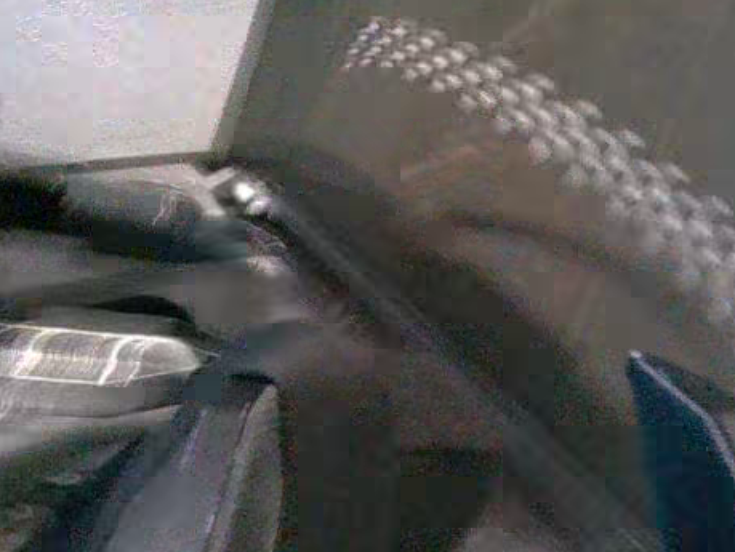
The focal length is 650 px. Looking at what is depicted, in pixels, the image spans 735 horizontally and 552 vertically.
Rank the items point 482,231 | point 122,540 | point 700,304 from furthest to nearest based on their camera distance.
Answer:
1. point 482,231
2. point 700,304
3. point 122,540

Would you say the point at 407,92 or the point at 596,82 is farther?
the point at 407,92

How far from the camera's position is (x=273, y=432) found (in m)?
0.09

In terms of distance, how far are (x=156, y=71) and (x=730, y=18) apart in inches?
13.89

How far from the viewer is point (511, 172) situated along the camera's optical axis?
316 millimetres

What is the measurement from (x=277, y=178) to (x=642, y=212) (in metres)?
0.25

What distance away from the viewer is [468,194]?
1.107 feet

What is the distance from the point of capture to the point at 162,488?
0.244 feet

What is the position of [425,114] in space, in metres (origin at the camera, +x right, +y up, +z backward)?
(0.031, 0.086, -0.346)

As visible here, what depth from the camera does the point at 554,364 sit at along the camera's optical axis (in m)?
0.32

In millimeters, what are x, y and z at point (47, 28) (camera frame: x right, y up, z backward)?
(-198, 154, -416)

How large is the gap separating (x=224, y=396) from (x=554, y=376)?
0.850ft

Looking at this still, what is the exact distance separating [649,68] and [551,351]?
0.14 meters

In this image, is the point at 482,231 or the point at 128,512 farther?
the point at 482,231

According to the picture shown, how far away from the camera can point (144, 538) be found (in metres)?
0.07

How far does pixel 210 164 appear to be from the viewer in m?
0.48

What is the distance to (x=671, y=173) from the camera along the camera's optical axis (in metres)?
0.26

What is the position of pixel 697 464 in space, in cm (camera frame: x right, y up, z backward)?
(4.3, -2.4, -8.1)

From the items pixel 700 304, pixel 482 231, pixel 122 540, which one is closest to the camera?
pixel 122 540

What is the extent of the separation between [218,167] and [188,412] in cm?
40.7

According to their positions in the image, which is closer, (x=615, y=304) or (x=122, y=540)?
(x=122, y=540)

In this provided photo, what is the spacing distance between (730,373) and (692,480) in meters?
0.20

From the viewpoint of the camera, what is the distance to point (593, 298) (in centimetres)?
29.6
